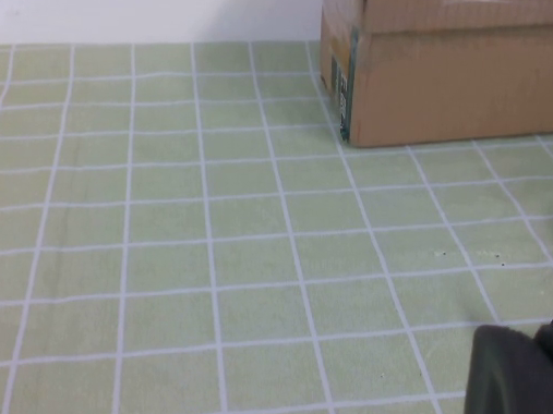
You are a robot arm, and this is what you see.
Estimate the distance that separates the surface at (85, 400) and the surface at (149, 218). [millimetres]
133
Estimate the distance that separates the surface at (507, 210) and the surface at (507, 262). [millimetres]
49
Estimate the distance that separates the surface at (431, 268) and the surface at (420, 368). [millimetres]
73
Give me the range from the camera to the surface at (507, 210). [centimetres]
41.9
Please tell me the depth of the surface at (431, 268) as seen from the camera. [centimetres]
37.6
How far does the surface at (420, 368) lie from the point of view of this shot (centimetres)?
32.1
